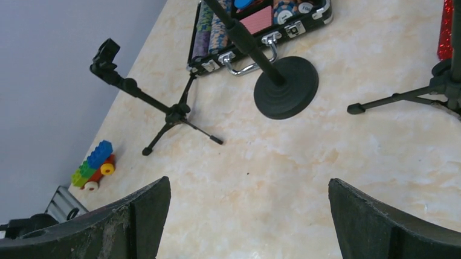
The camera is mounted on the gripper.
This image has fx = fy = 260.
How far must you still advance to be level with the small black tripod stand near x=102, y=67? ~25.8 centimetres
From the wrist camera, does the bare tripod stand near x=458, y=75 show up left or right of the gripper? Right
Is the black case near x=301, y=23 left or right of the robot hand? Right
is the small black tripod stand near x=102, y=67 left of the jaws Yep
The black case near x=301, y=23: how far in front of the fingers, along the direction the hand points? ~33.9 centimetres
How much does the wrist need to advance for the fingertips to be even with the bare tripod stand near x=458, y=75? ~11.0 centimetres
